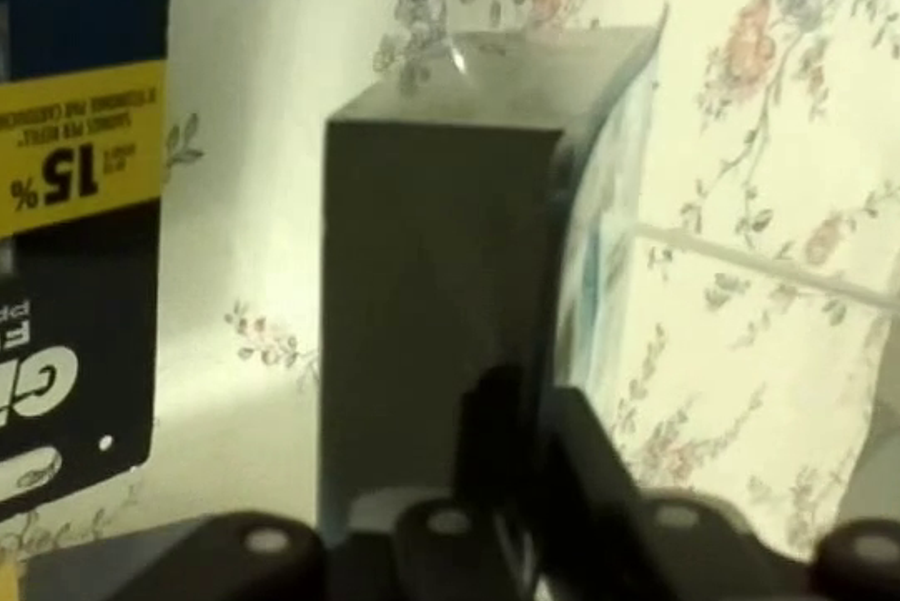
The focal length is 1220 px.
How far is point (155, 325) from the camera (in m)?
0.267
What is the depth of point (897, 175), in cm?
50.6
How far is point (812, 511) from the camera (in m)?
0.604
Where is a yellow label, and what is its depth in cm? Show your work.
Pixel: (67, 144)
Edges: (49, 78), (70, 218)
Size in the image = √((70 − 49)² + (218 − 78)²) = 142 px
True size ≈ 2.8 cm
Distance from the camera = focal length × true size / size in the image = 1220 × 2.8 / 142 = 24.1 cm
